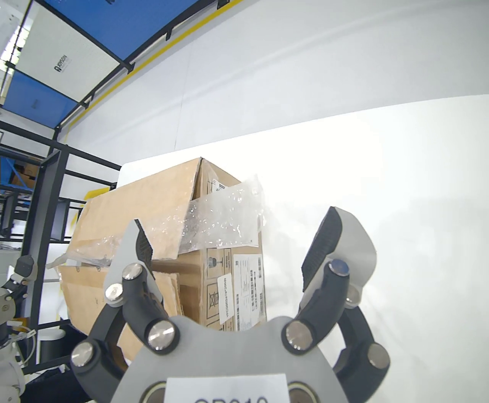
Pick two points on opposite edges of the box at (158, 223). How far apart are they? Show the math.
Actual span ≈ 32.4 cm
Endpoints: (95, 197), (262, 266)
Span in the image = √((262 − 95)² + (266 − 197)²) = 181 px
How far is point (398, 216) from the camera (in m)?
0.23
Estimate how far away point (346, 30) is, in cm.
94.9
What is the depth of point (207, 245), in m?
0.20
